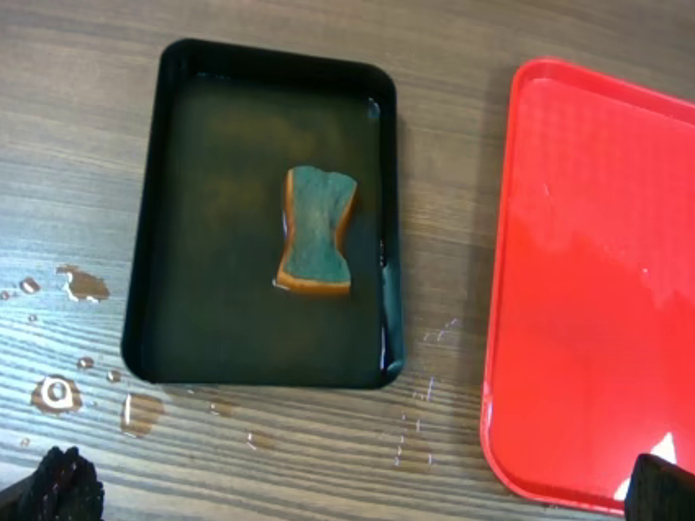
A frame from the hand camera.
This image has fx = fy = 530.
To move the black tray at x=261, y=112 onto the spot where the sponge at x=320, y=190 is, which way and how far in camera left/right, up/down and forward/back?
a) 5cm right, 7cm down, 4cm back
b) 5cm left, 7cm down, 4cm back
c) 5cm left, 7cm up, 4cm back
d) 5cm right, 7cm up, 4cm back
a)
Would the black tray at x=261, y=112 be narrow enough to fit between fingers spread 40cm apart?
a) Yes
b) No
a)
